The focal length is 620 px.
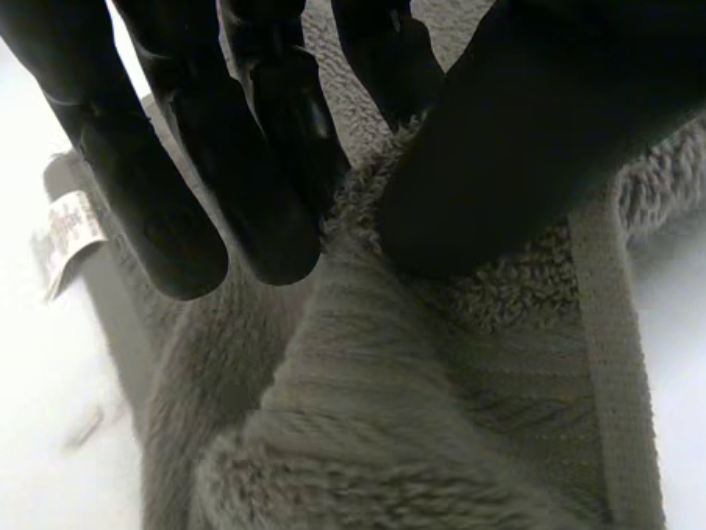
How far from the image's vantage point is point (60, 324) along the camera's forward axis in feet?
0.866

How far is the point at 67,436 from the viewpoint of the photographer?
0.224 m

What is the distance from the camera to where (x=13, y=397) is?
247 mm

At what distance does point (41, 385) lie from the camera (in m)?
0.245

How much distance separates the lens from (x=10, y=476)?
22.3cm

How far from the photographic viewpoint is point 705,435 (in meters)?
0.160

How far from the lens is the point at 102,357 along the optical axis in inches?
9.57

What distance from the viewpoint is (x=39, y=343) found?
0.859 feet

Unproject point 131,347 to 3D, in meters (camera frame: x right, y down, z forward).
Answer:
(-0.087, 0.033, 0.241)

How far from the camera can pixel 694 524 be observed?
5.95 inches
